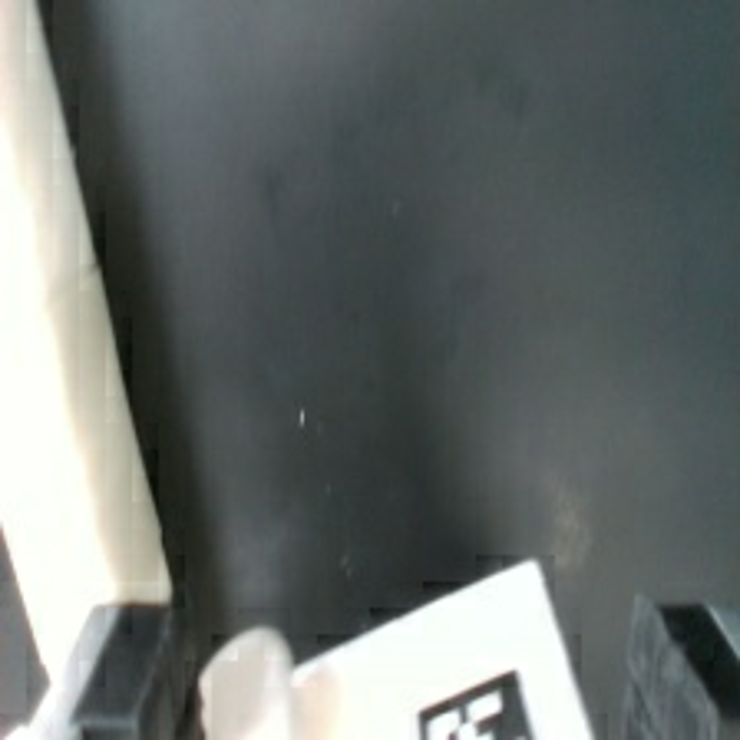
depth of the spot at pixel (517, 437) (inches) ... 6
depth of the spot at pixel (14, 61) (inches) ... 5
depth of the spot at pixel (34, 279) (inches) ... 5
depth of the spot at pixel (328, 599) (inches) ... 7
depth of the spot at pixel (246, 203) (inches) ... 6
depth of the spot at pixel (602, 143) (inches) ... 6
